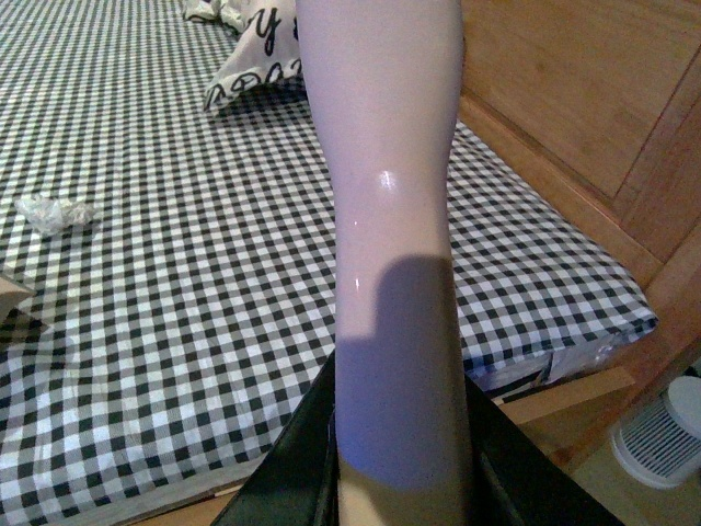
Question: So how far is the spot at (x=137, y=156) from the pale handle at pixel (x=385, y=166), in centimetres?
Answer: 63.1 cm

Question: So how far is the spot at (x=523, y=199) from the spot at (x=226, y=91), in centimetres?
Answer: 46.9 cm

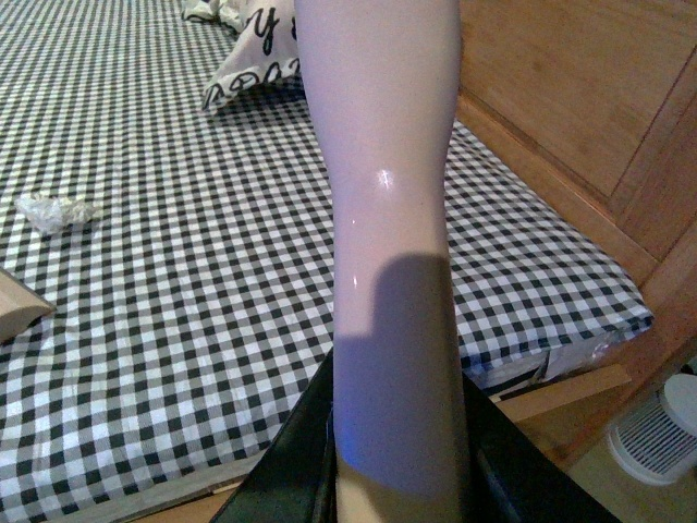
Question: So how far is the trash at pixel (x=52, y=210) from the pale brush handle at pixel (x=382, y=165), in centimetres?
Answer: 49.8 cm

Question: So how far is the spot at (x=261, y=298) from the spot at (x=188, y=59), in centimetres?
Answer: 68.9 cm

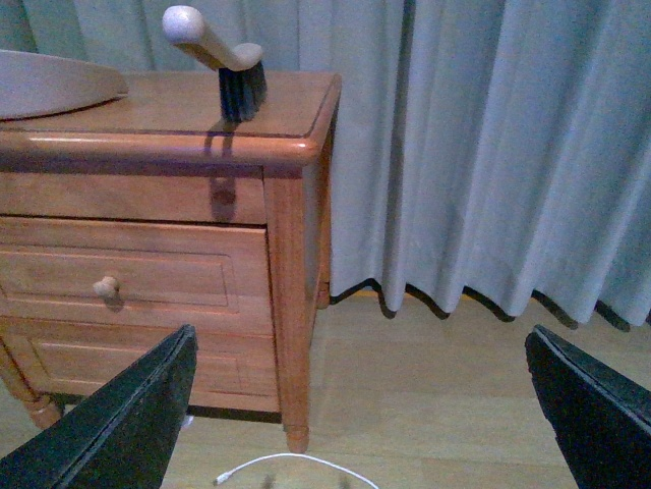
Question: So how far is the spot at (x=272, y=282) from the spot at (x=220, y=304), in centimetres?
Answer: 7.5 cm

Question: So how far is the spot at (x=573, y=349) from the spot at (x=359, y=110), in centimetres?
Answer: 71.8 cm

